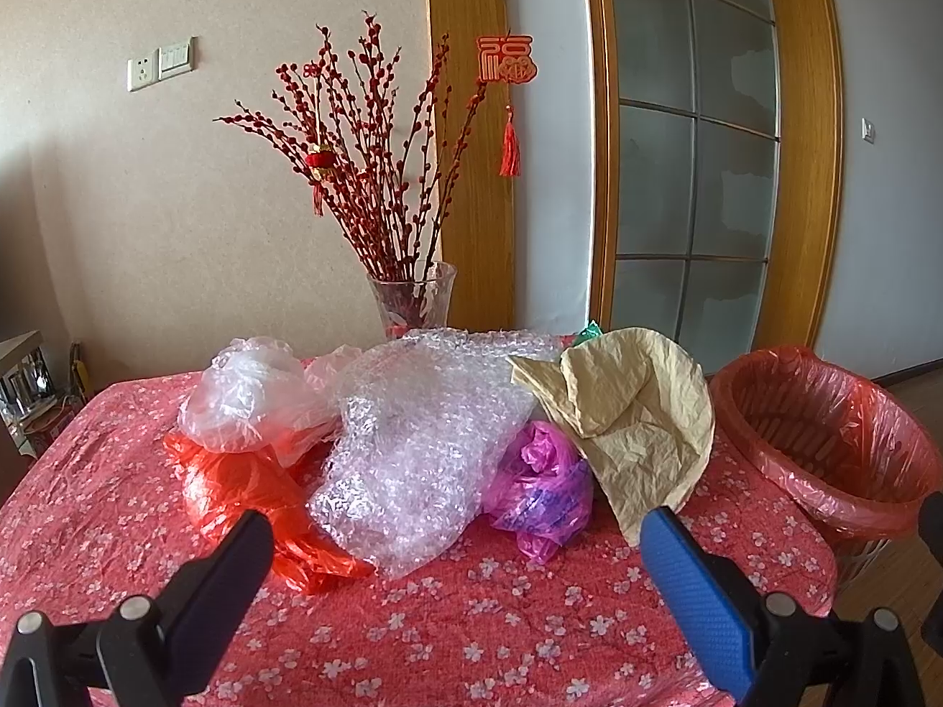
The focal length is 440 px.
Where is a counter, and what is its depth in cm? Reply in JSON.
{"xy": [435, 656], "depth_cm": 18.6}
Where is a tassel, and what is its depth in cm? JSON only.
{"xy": [509, 151], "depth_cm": 45.2}
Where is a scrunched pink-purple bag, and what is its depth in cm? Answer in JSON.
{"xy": [546, 487], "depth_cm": 23.3}
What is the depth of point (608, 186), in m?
0.898
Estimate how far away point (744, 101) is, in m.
1.074
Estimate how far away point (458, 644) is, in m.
0.192
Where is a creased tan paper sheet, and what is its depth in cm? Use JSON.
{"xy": [636, 419], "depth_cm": 26.3}
